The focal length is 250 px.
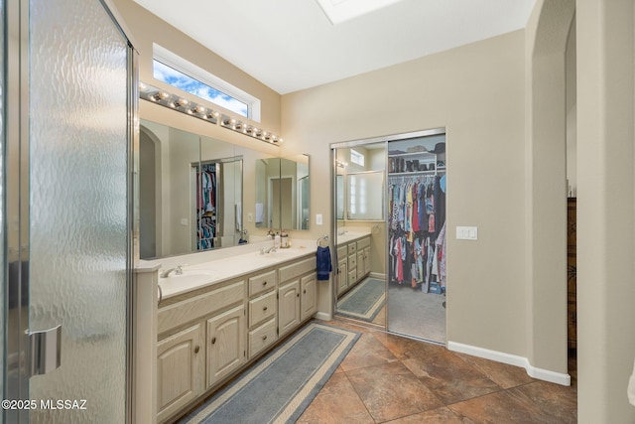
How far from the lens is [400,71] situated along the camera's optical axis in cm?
261

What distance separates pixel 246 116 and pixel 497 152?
104 inches

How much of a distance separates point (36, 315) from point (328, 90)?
3044 millimetres

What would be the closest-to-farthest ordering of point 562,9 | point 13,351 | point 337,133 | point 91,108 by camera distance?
point 13,351 < point 91,108 < point 562,9 < point 337,133

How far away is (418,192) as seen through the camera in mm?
2570

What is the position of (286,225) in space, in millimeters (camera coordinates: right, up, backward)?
(-390, -173, -3143)

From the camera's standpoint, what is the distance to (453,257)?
7.69 feet

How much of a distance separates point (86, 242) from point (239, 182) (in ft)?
6.18

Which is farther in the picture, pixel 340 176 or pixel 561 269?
pixel 340 176

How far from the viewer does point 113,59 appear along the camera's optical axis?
989 millimetres

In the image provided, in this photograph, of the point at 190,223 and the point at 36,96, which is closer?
the point at 36,96

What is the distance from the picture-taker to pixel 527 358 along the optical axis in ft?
6.70

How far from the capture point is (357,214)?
3.08 meters

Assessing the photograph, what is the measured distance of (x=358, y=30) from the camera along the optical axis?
2145mm

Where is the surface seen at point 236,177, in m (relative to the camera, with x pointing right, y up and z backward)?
(-0.84, 0.36, -2.62)

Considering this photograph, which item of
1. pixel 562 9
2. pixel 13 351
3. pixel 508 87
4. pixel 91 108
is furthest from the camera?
pixel 508 87

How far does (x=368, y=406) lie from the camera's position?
166cm

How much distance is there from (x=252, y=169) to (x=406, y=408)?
2.51 metres

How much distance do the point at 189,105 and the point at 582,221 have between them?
9.00ft

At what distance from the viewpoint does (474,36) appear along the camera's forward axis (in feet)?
7.23

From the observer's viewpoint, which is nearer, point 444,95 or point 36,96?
point 36,96

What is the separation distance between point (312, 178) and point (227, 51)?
155cm

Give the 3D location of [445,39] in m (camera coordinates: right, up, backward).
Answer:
(1.15, 1.54, -2.25)
